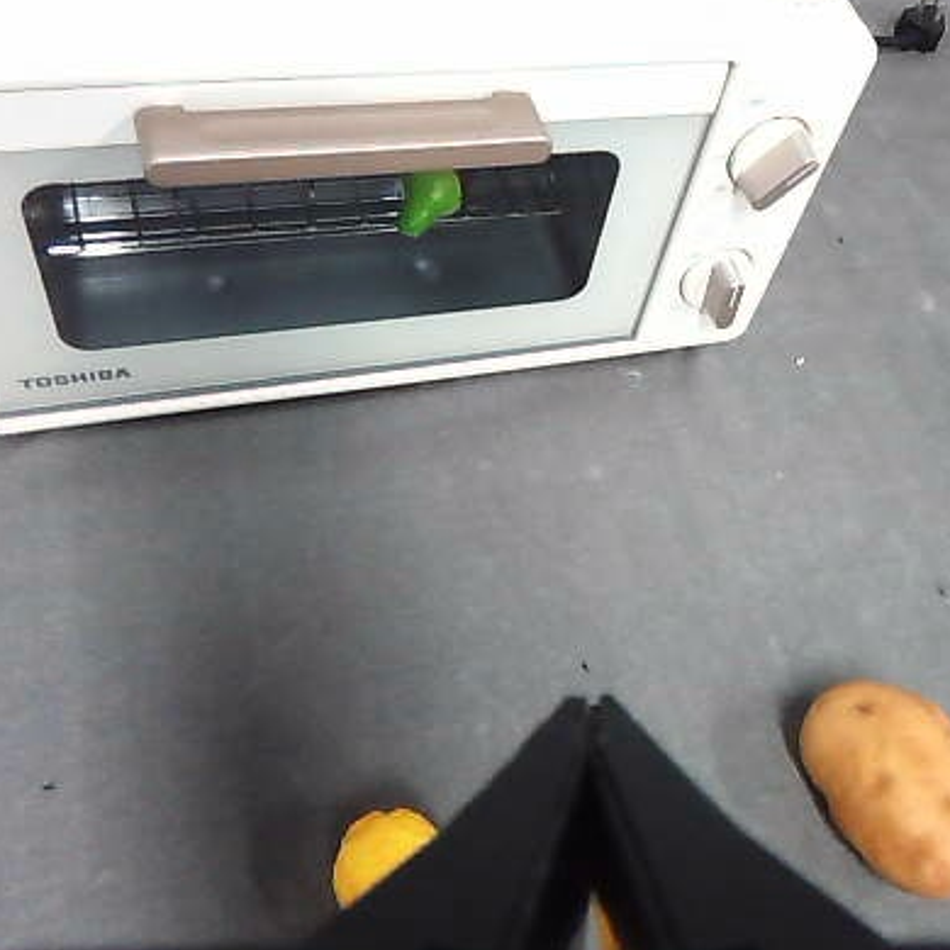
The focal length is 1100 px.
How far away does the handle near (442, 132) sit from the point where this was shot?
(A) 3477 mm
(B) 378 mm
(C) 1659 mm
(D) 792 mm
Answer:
(B) 378 mm
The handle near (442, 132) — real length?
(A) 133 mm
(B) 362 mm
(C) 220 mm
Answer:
(A) 133 mm
